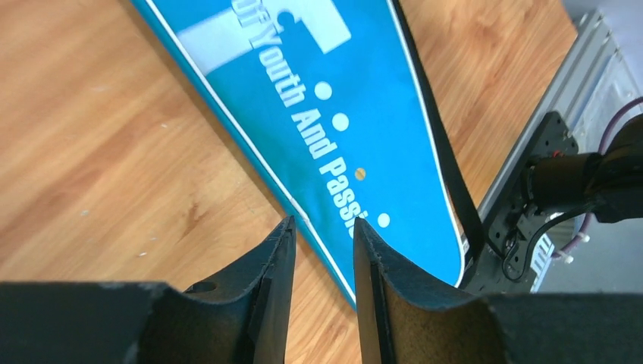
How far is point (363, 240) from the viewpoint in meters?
0.115

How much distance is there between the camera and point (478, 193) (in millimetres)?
345

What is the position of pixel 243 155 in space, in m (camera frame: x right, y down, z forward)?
(-0.060, -0.022, 0.235)

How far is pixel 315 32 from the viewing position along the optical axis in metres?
0.221

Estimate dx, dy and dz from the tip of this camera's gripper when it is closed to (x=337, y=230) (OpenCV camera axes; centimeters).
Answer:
(0.8, 1.6, 8.9)

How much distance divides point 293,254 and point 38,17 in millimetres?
204

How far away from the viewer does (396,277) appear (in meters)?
0.083

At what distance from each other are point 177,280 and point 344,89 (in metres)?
0.169

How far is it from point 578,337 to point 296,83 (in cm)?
21.0

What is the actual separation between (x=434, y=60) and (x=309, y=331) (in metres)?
0.275

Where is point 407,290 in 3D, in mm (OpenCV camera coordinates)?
(18, 24, 74)

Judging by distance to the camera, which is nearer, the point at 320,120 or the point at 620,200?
the point at 320,120

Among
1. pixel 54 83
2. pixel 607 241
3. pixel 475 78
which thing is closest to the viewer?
pixel 54 83

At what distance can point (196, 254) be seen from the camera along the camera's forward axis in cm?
21.7

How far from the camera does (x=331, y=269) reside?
0.240 meters

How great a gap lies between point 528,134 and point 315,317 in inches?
12.84

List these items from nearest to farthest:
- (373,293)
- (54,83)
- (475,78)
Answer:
(373,293) < (54,83) < (475,78)

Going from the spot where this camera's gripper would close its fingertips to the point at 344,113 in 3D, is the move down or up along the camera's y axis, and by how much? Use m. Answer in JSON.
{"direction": "up", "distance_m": 0.067}

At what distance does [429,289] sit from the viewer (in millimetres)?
74

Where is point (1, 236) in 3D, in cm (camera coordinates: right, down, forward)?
(-17.5, 2.7, 17.4)

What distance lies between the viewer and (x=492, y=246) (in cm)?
34.0

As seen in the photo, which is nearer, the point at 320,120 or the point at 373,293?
the point at 373,293

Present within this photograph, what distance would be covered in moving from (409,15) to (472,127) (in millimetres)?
131

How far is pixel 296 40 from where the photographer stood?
0.218 metres

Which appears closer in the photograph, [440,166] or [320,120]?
[320,120]

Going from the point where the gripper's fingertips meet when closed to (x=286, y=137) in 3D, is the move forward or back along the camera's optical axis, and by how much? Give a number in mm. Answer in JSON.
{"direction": "forward", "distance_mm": 70}

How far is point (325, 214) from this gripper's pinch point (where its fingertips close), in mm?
85
